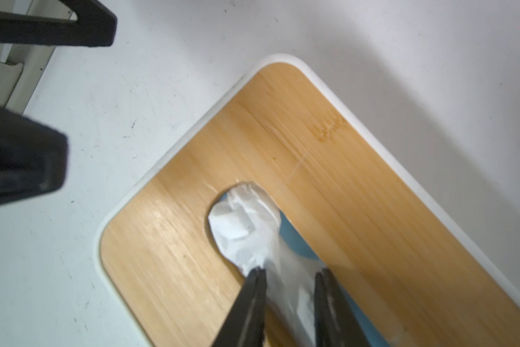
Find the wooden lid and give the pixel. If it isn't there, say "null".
(x=332, y=165)

